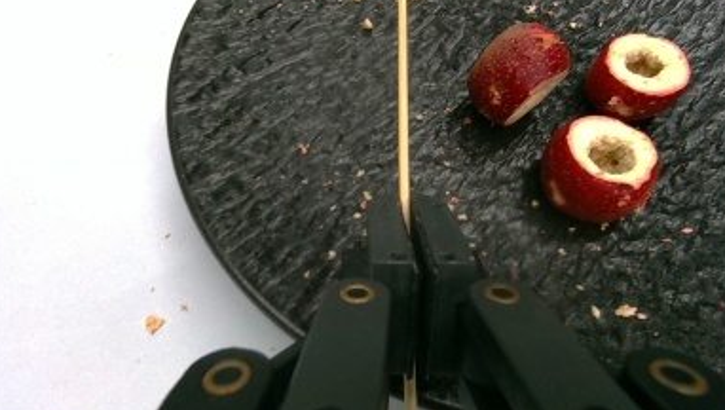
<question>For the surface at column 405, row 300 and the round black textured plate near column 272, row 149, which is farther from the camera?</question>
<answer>The round black textured plate near column 272, row 149.</answer>
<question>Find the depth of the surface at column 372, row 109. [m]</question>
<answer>Around 0.139 metres.</answer>
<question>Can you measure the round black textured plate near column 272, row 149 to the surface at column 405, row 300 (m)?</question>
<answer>Around 0.068 metres.</answer>
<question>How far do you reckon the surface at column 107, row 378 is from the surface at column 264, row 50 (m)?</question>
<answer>Around 0.110 metres.</answer>
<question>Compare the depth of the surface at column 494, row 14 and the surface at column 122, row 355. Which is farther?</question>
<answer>The surface at column 494, row 14.</answer>
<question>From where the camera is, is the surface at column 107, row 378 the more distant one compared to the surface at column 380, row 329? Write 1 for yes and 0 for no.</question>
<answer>1</answer>
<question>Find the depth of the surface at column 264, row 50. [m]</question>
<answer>Around 0.140 metres.</answer>
